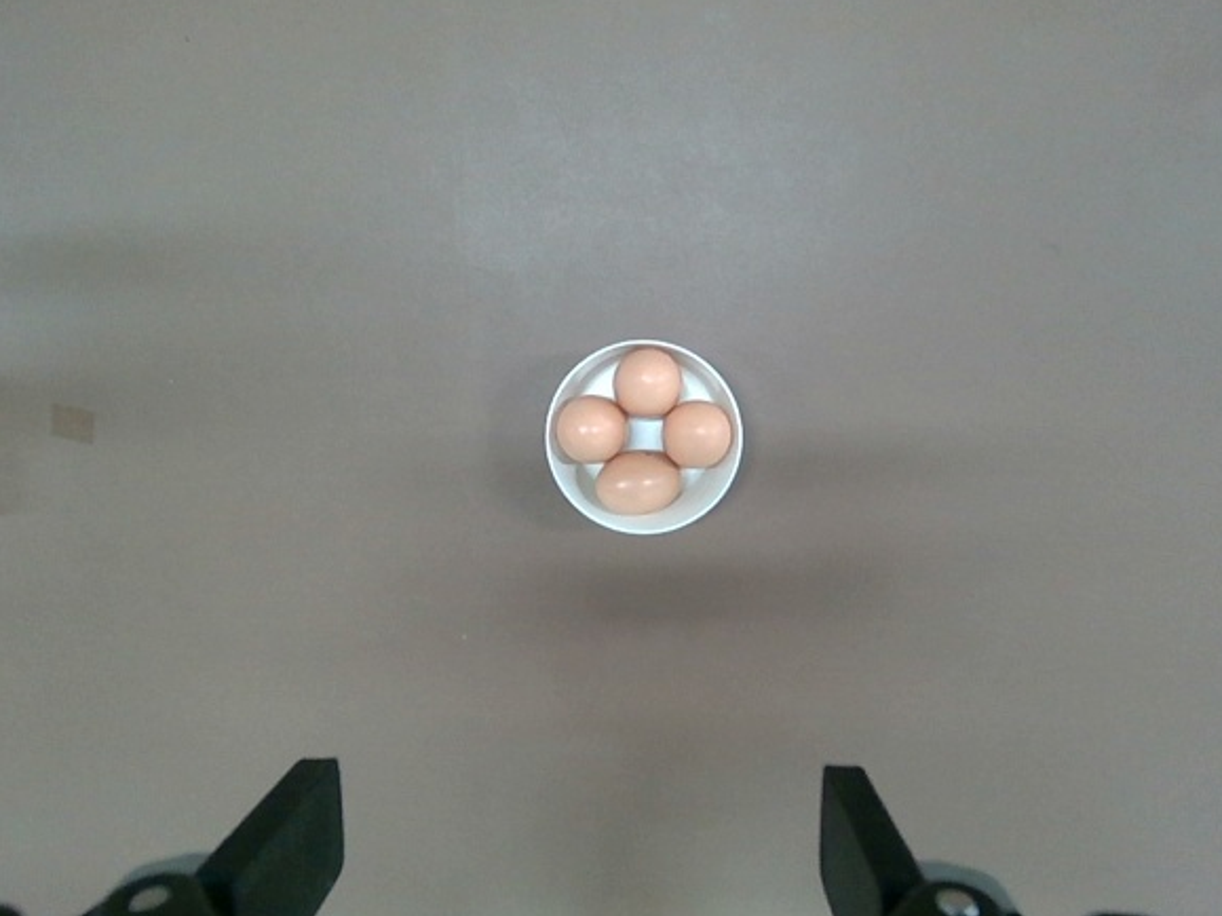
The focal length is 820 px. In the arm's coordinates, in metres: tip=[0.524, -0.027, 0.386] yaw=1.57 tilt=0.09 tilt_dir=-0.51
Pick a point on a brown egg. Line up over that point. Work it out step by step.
Brown egg: pixel (640, 482)
Going straight down, the gripper lands at: (643, 474)
Error right in the image ~ -0.002 m
Error up in the image ~ -0.005 m
Image right, in the arm's axes = (cos(yaw), sin(yaw)) = (cos(1.57), sin(1.57)) = (0.001, 1.000)
Image up, in the arm's axes = (-sin(yaw), cos(yaw)) = (-1.000, 0.001)
Move = error right * image right + error up * image up = -0.002 * (0.001, 1.000) + (-0.005) * (-1.000, 0.001) = (0.005, -0.002) m
Goal = tip + move = (0.524, -0.027) + (0.005, -0.002) = (0.529, -0.029) m
Length of the move = sqrt(0.005**2 + (-0.002)**2) = 0.005 m
Lined up before the move (within 0.02 m)? 0.005 < 0.02, so yes
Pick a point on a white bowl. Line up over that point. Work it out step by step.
White bowl: pixel (592, 376)
Going straight down, the gripper lands at: (643, 474)
Error right in the image ~ -0.033 m
Error up in the image ~ 0.058 m
Image right, in the arm's axes = (cos(yaw), sin(yaw)) = (cos(1.57), sin(1.57)) = (0.001, 1.000)
Image up, in the arm's axes = (-sin(yaw), cos(yaw)) = (-1.000, 0.001)
Move = error right * image right + error up * image up = -0.033 * (0.001, 1.000) + 0.058 * (-1.000, 0.001) = (-0.058, -0.033) m
Goal = tip + move = (0.524, -0.027) + (-0.058, -0.033) = (0.466, -0.060) m
Length of the move = sqrt((-0.058)**2 + (-0.033)**2) = 0.067 m
Lined up before the move (within 0.02 m)? 0.067 >= 0.02, so no
